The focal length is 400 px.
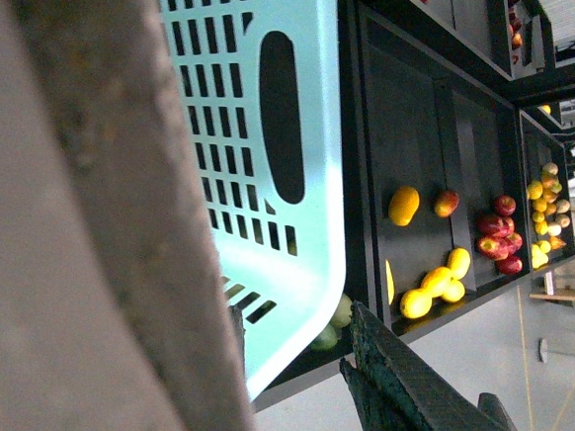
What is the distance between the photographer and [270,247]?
276mm

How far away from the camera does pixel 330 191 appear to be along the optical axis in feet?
0.765

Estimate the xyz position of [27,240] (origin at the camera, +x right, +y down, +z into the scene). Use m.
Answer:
(-0.040, 0.004, 0.060)

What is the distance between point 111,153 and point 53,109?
0.038 feet

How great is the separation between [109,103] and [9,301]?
0.119 ft

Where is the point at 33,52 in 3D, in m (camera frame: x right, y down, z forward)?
(-0.044, -0.028, 0.067)

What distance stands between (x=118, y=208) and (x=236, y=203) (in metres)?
0.221

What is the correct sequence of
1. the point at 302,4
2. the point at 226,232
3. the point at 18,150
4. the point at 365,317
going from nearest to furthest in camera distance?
the point at 18,150 < the point at 365,317 < the point at 302,4 < the point at 226,232

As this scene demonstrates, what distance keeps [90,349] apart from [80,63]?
49 millimetres

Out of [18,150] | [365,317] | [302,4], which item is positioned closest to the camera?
[18,150]

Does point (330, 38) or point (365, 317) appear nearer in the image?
point (365, 317)

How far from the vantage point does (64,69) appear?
68mm

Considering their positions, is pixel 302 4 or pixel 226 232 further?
pixel 226 232

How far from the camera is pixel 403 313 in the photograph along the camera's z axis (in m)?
0.813

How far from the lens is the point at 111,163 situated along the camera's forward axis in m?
0.069

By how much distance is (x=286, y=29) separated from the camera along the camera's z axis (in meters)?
0.214

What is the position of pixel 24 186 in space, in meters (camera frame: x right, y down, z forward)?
(-0.041, -0.005, 0.061)

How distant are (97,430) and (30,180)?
0.132 ft

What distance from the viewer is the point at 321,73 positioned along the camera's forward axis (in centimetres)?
21.0

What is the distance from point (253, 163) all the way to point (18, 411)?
219 mm

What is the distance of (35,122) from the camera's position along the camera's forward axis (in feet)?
0.210

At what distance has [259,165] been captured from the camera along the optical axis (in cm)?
26.3
